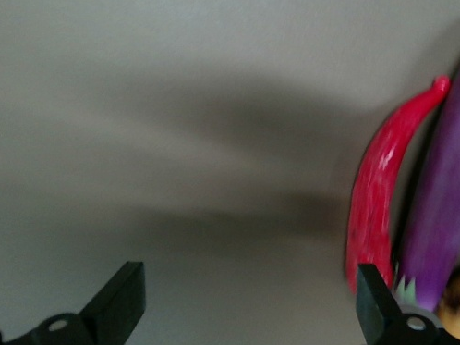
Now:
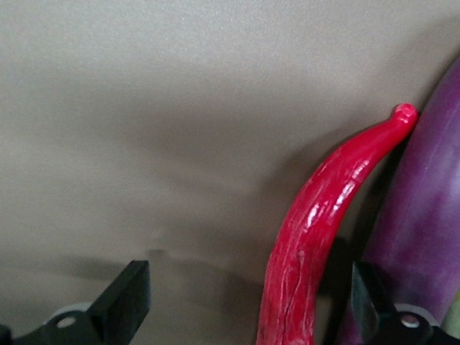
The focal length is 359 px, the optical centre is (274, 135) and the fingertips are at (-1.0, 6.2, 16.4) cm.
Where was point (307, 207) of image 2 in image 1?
[380, 148]
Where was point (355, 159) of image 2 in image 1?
[410, 115]
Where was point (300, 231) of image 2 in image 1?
[377, 165]
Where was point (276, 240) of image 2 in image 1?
[360, 171]
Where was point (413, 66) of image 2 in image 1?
[445, 49]
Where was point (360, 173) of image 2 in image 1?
[415, 124]
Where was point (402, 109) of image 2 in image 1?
[439, 79]
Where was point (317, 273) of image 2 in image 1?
[390, 190]
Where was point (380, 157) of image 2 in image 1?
[427, 112]
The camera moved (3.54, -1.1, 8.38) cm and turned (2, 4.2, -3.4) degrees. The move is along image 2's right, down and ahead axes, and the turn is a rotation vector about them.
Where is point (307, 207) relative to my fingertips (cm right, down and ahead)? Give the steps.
In image 1: (380, 148)
Lens distortion: small
With the camera's turn undone = (380, 148) rotated by (-2, -4.2, 3.4) degrees = (351, 166)
Disparity in x = 351 − 307 = 44 px
Pixels from centre = 351 − 274 = 77 px
Depth = (focal length × move right − pixels from centre × move ahead) ÷ disparity = (359 × 3.54 − 77 × 8.38) ÷ 44 = (1270.86 − 645.26) ÷ 44 = 625.6 ÷ 44 = 14.2 cm
Right of the camera = (x − centre x) × depth ÷ focal length = (307 − 274) × 14.2 ÷ 359 = 1.3 cm
Down from the camera = (y − centre y) × depth ÷ focal length = (207 − 135) × 14.2 ÷ 359 = 2.8 cm
From the fingertips = (right, down, depth) − fingertips = (1.3, 2.8, 14.2) − (-1.0, 6.2, 16.4) = (2.3, -3.4, -2.2) cm
Between the fingers? no
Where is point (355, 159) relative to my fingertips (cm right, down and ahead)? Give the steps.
In image 1: (410, 115)
Lens distortion: small
With the camera's turn undone = (410, 115) rotated by (-2, -4.2, 3.4) degrees = (381, 135)
Disparity in x = 381 − 355 = 26 px
Pixels from centre = 381 − 274 = 107 px
Depth = (focal length × move right − pixels from centre × move ahead) ÷ disparity = (359 × 3.54 − 107 × 8.38) ÷ 26 = (1270.86 − 896.66) ÷ 26 = 374.2 ÷ 26 = 14.4 cm
Right of the camera = (x − centre x) × depth ÷ focal length = (355 − 274) × 14.4 ÷ 359 = 3.2 cm
Down from the camera = (y − centre y) × depth ÷ focal length = (159 − 135) × 14.4 ÷ 359 = 1.0 cm
From the fingertips = (right, down, depth) − fingertips = (3.2, 1.0, 14.4) − (-1.0, 6.2, 16.4) = (4.2, -5.2, -2.0) cm
Between the fingers? no
